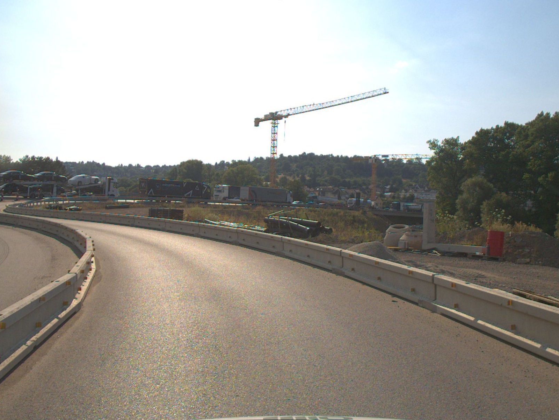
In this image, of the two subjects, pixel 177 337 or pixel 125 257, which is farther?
pixel 125 257

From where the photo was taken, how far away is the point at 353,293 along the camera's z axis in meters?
9.71

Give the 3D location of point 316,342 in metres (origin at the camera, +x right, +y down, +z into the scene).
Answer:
(0.41, 1.43, 6.40)

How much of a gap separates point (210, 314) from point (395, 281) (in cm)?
349

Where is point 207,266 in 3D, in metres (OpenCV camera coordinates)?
(-1.75, 1.30, 13.69)

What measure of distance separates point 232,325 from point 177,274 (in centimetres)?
553

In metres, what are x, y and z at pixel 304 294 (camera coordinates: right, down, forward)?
(0.43, 1.37, 9.59)

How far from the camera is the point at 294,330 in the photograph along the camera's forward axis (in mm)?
6978

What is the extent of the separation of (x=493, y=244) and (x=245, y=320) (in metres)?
16.8

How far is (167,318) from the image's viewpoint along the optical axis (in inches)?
301

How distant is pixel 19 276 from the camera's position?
11.9m

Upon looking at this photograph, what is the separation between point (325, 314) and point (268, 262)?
21.4ft

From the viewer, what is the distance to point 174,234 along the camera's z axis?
24282 millimetres

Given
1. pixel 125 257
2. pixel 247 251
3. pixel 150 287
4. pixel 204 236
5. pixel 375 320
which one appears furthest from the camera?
pixel 204 236

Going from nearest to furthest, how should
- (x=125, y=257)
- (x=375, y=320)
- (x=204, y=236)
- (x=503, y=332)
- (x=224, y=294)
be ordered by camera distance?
(x=503, y=332) < (x=375, y=320) < (x=224, y=294) < (x=125, y=257) < (x=204, y=236)

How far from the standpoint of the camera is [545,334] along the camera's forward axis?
5.91 meters

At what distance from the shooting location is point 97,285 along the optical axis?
10.6 m

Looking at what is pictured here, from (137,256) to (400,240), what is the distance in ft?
40.4

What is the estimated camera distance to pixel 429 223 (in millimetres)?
23222

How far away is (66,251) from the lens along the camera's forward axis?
17.6 m

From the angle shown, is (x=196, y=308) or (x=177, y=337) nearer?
(x=177, y=337)

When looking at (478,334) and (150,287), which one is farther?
(150,287)

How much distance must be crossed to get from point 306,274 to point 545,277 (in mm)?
6107
